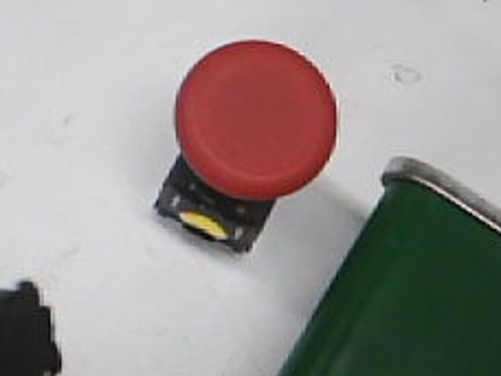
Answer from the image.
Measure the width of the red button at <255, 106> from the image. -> 3.6 centimeters
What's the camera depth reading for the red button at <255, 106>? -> 24.9 centimeters
